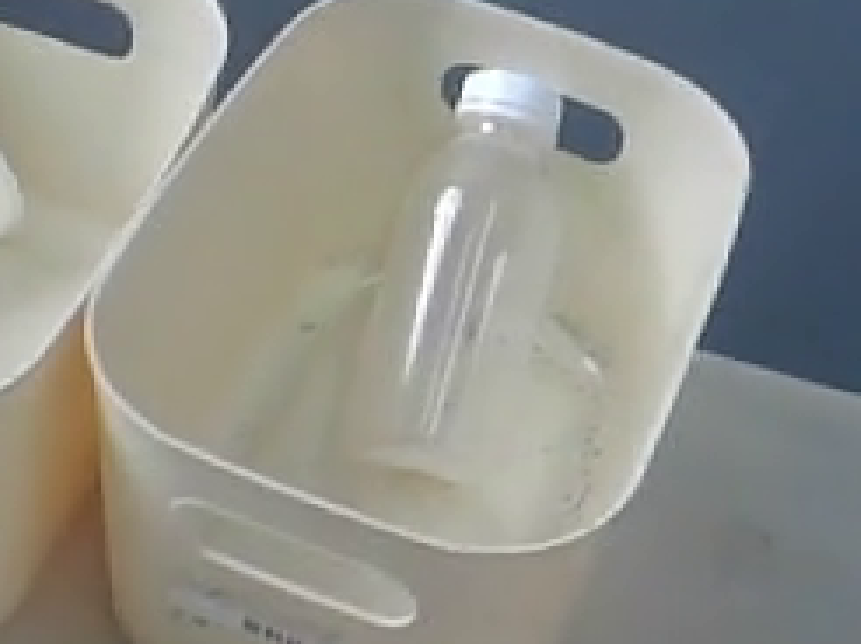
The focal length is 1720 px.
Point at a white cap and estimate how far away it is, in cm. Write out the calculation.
Location: (498, 92)
Edges: (465, 86), (560, 109)
Span in pixels = √((560 - 465)² + (109 - 86)²) = 98 px
True span ≈ 3.7 cm
Depth = focal length · true span / span in pixels = 1720 · 3.7 / 98 = 64.9 cm
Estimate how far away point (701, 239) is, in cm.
62.3
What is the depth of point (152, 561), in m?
0.546
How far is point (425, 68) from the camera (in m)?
0.671
